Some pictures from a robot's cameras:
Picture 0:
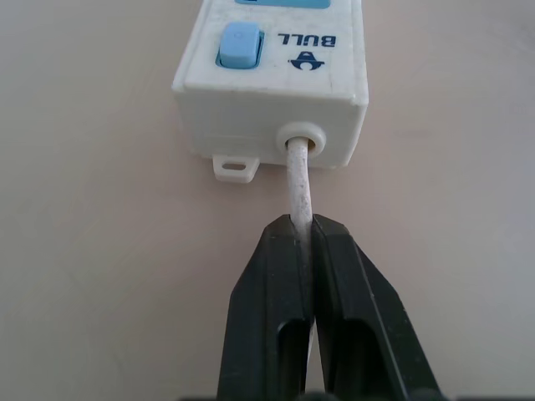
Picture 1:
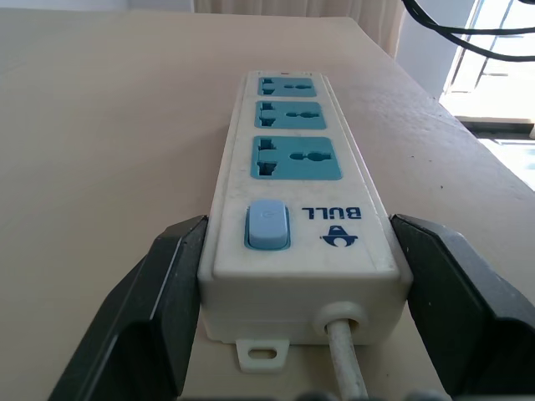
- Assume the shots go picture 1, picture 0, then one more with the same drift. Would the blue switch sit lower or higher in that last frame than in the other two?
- higher
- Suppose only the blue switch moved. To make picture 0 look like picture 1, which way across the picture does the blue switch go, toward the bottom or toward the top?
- toward the bottom
